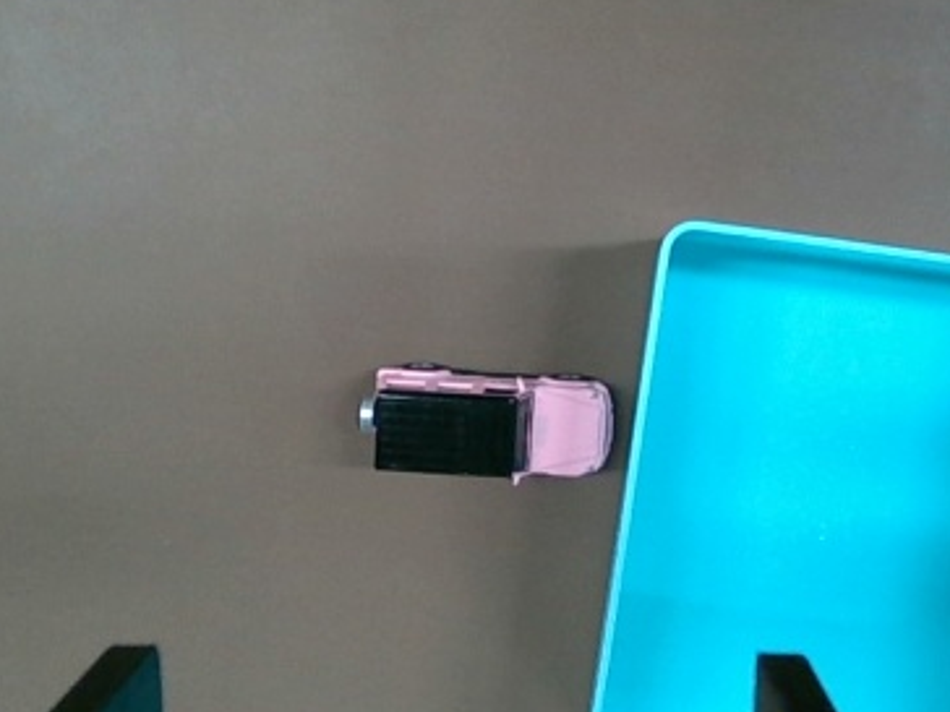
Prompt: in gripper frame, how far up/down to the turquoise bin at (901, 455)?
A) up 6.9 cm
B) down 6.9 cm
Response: B

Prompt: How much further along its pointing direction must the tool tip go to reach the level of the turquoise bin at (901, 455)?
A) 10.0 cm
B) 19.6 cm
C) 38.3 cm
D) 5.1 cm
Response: C

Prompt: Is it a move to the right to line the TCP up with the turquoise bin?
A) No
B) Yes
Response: B

